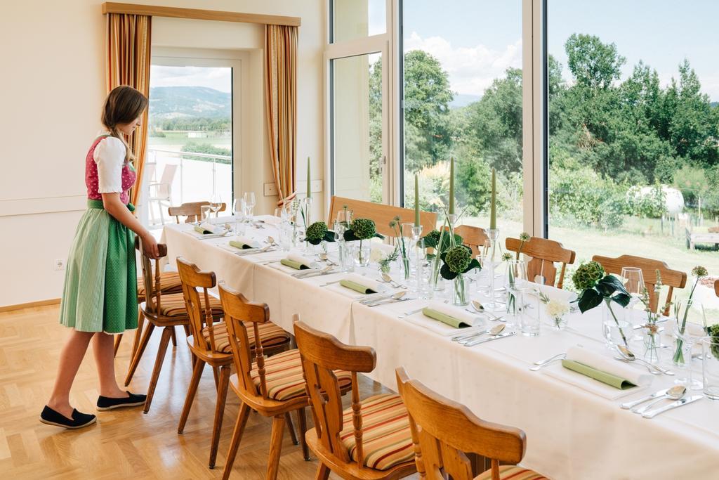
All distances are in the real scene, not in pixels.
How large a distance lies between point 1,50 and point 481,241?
4.06m

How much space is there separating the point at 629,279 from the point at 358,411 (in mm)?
914

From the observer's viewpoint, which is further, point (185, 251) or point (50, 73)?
point (50, 73)

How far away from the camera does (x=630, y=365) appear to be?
203 cm

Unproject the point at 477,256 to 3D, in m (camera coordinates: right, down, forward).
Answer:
(0.61, 0.08, 3.74)

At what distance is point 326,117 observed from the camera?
7148 mm

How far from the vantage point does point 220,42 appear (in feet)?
21.4

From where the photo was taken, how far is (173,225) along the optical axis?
189 inches

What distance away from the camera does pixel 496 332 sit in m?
2.35

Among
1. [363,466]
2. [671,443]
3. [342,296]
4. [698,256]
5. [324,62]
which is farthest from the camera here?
[324,62]

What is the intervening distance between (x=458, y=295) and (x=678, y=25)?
2505mm

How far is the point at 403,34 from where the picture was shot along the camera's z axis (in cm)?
616

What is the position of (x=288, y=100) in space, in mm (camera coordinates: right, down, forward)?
(-671, -1323, 6828)

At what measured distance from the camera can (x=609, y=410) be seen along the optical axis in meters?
1.78

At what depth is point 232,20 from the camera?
6453mm

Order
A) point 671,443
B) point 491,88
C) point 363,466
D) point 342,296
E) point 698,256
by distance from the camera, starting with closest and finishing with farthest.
point 671,443, point 363,466, point 342,296, point 698,256, point 491,88

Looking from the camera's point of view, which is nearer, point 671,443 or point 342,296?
point 671,443

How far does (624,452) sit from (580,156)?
3265mm

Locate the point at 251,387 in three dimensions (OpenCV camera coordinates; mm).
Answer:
(-410, 561, 2730)

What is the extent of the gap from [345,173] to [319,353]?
198 inches

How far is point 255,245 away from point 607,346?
228 centimetres

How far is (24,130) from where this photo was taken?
568cm

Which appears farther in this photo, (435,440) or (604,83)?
(604,83)
